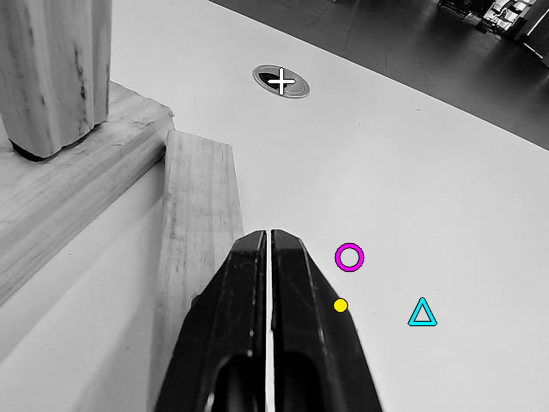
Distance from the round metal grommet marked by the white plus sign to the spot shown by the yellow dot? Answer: about 33 cm
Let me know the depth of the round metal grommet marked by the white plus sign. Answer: about 32 cm
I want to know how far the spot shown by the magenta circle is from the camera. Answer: about 19 cm
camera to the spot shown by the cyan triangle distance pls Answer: about 18 cm
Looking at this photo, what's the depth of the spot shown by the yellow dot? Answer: about 6 cm
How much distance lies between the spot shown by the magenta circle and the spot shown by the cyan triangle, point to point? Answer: about 6 cm
